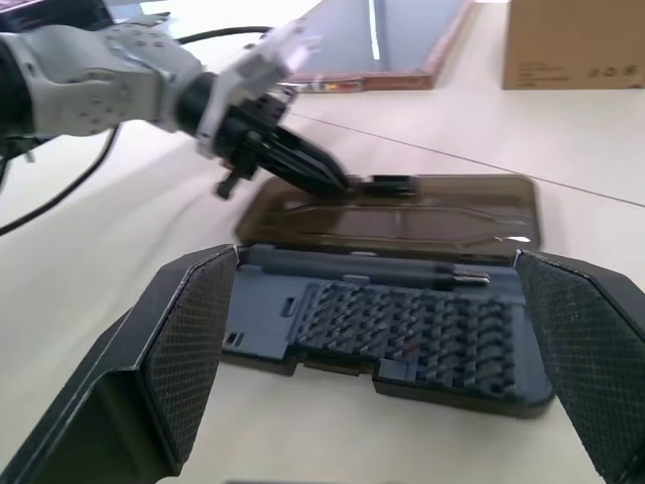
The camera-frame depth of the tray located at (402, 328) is 205 mm.
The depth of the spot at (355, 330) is 212 mm.
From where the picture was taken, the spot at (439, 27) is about 501 mm away.
